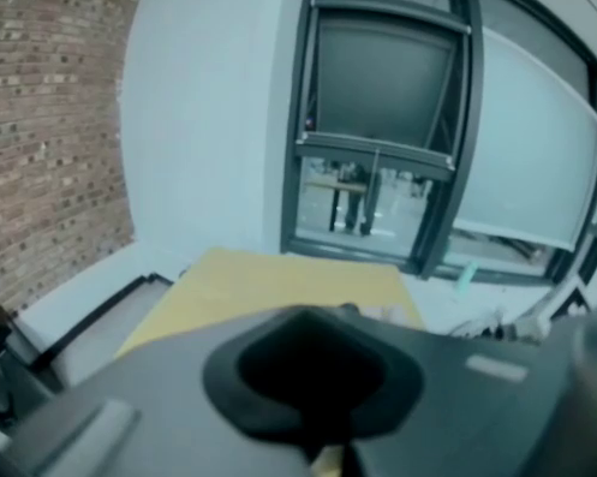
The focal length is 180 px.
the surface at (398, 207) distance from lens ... 1246 mm
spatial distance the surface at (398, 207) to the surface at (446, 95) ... 828 mm
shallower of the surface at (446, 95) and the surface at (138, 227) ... the surface at (446, 95)
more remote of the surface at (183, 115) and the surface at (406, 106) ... the surface at (406, 106)
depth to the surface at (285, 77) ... 618 mm
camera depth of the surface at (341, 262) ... 538 mm
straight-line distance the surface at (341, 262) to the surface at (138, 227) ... 1438 mm
